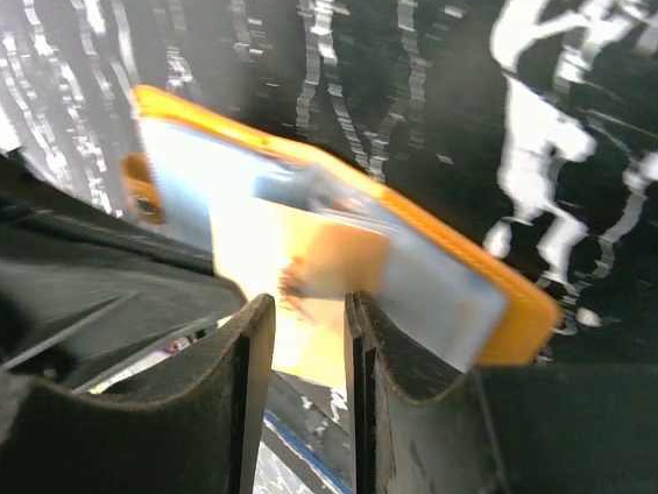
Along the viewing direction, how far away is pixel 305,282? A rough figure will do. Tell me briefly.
About 15 centimetres.
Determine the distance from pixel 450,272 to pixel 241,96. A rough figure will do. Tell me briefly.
Looks like 10 centimetres.
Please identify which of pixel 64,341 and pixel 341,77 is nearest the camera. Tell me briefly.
Looks like pixel 341,77.
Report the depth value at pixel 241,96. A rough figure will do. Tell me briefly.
The depth is 17 centimetres.
